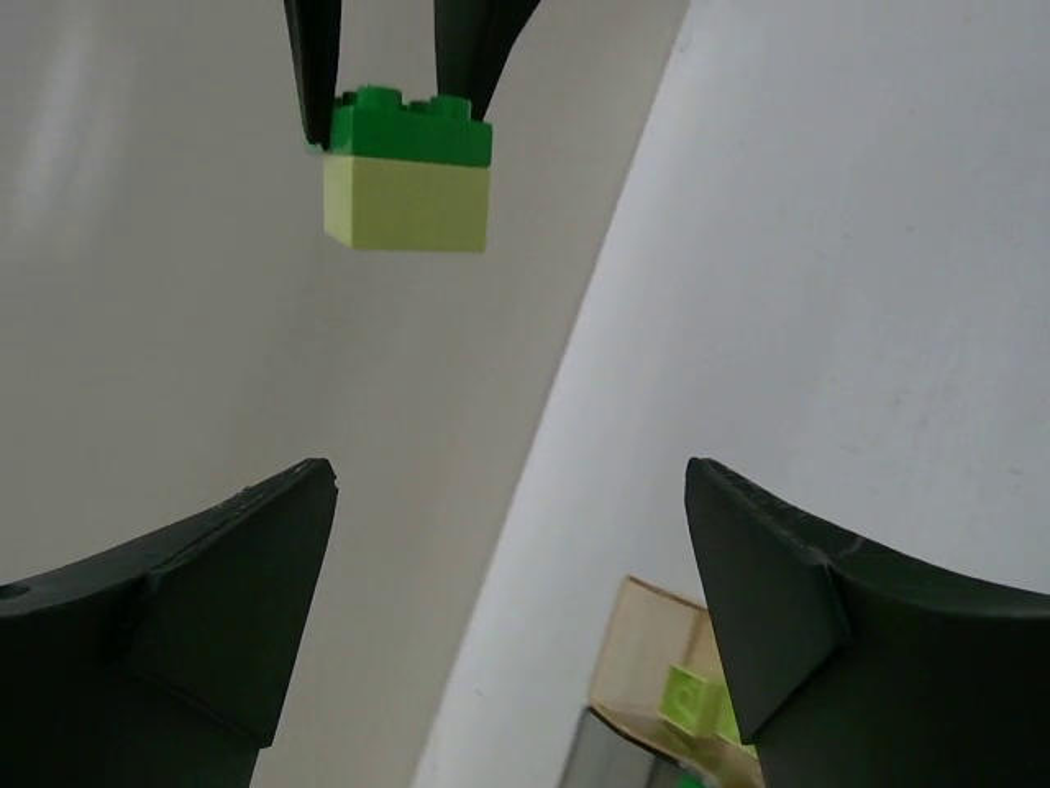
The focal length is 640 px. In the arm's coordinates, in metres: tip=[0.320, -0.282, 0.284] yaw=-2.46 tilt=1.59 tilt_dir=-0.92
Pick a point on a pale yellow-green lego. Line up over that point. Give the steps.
Pale yellow-green lego: pixel (384, 204)
Where the gripper would land: right of the image
Offset right in the image ≈ 0.026 m, after correcting for the viewing angle (in raw pixels, the point is left of the landing spot)
Offset up in the image ≈ 0.038 m
Image right, in the arm's axes = (cos(yaw), sin(yaw)) = (cos(-2.46), sin(-2.46)) = (-0.777, -0.630)
Image up, in the arm's axes = (-sin(yaw), cos(yaw)) = (0.630, -0.777)
Move = offset right · image right + offset up · image up = 0.026 · (-0.777, -0.630) + 0.038 · (0.630, -0.777) = (0.004, -0.046) m
Target = tip + move = (0.320, -0.282) + (0.004, -0.046) = (0.324, -0.328) m
Distance to move = √(0.004² + (-0.046)²) = 0.046 m
Lined up before the move (within 0.02 m)? 0.046 ≥ 0.02, so no
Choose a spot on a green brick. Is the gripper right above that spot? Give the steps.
Green brick: pixel (373, 123)
Where the gripper would land: right of the image
Offset right in the image ≈ 0.036 m, after correcting for the viewing angle (in raw pixels, the point is left of the landing spot)
Offset up in the image ≈ 0.046 m
Image right, in the arm's axes = (cos(yaw), sin(yaw)) = (cos(-2.46), sin(-2.46)) = (-0.777, -0.630)
Image up, in the arm's axes = (-sin(yaw), cos(yaw)) = (0.630, -0.777)
Move = offset right · image right + offset up · image up = 0.036 · (-0.777, -0.630) + 0.046 · (0.630, -0.777) = (0.001, -0.058) m
Target = tip + move = (0.320, -0.282) + (0.001, -0.058) = (0.321, -0.340) m
Distance to move = √(0.001² + (-0.058)²) = 0.058 m
Lined up (within 0.02 m)? 0.058 ≥ 0.02, so no
